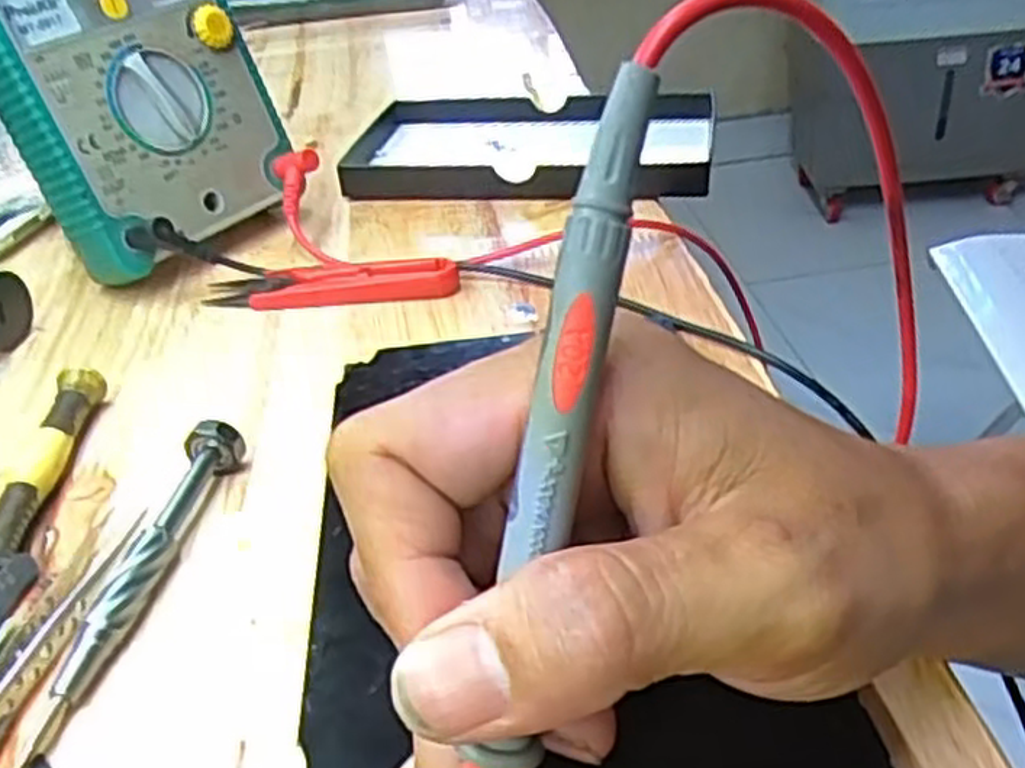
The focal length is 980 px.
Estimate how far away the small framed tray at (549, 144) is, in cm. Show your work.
Endpoints: (344, 154), (714, 146)
Actual span ~ 18.5 cm
Span in pixels = sqrt((714 - 344)**2 + (154 - 146)**2) = 370 px
Depth = focal length * actual span / span in pixels = 980 * 18.5 / 370 = 49.0 cm
